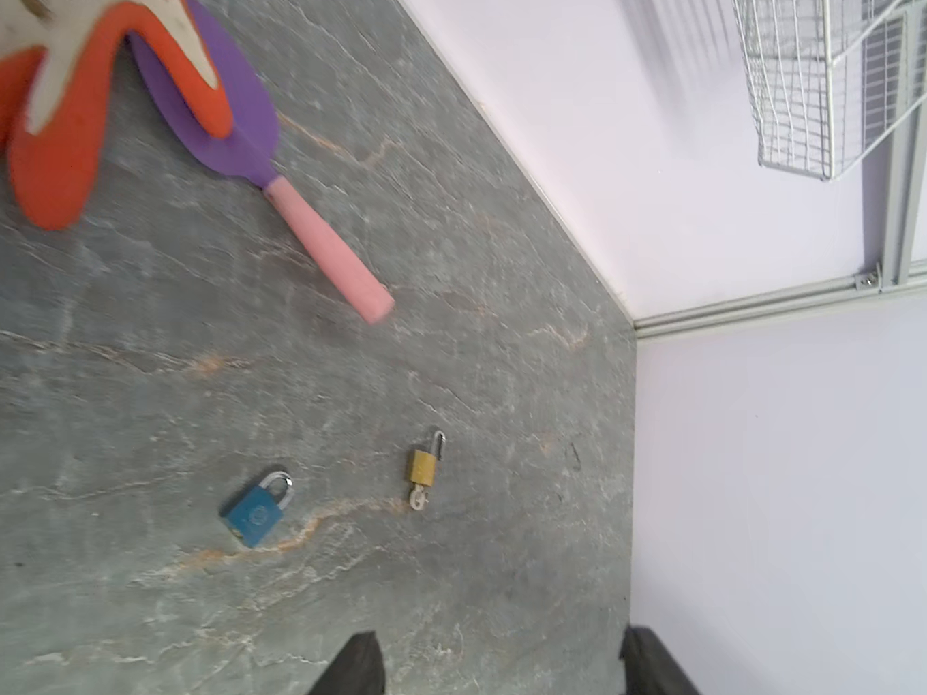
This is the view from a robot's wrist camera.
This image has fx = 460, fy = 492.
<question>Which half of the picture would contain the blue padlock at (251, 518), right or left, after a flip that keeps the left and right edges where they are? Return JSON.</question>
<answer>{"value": "left"}</answer>
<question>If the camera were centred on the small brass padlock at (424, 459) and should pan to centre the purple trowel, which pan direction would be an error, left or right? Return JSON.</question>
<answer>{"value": "right"}</answer>
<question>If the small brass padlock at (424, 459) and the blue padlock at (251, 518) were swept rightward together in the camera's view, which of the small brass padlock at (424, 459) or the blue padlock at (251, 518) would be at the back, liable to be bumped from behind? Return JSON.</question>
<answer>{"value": "the blue padlock"}</answer>
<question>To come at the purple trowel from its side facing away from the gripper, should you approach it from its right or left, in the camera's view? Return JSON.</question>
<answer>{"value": "left"}</answer>
